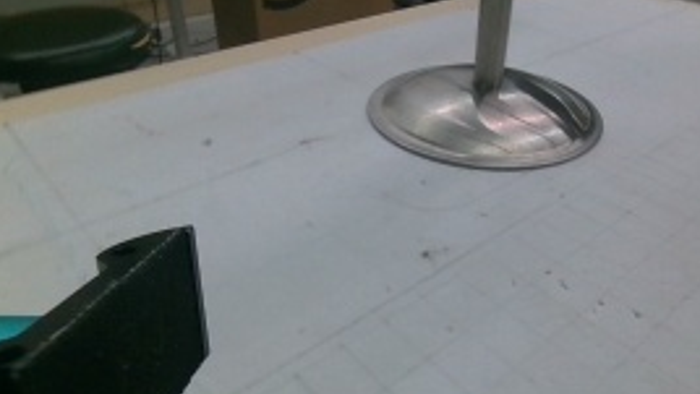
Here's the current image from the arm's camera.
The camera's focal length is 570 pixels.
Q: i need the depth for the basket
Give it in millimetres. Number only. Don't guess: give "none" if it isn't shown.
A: none
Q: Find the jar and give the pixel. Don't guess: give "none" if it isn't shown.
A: none
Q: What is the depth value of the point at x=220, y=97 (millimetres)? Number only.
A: 387
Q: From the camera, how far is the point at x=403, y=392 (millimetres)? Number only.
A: 188
